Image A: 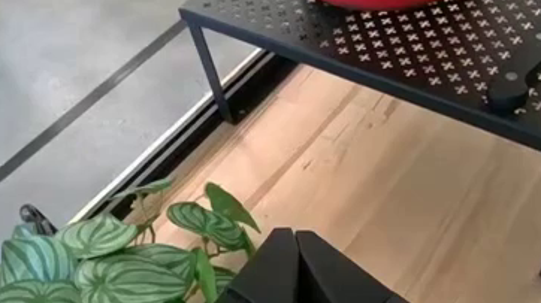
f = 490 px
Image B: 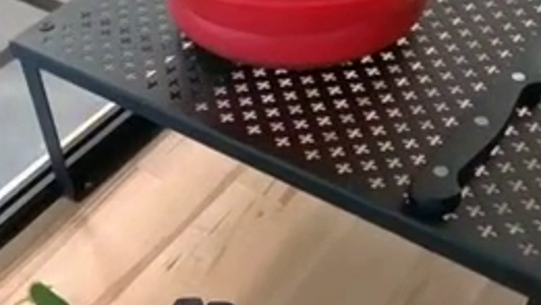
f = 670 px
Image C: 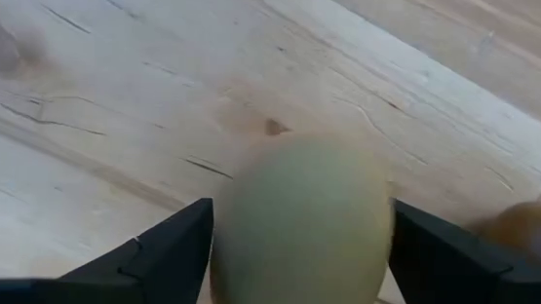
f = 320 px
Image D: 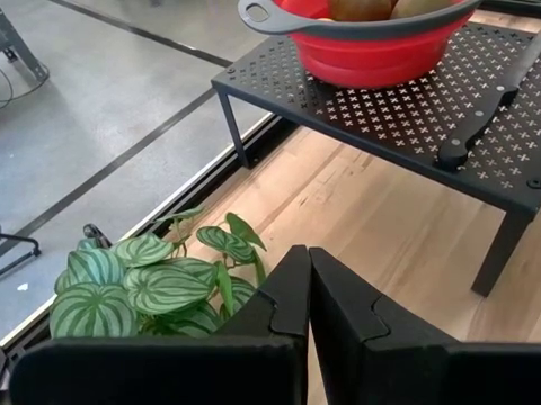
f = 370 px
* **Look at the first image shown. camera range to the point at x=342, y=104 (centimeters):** 48.2
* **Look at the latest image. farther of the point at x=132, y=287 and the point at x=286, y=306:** point at x=132, y=287
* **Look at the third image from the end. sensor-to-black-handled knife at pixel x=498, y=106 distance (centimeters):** 32.9
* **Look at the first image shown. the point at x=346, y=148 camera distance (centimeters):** 44.6
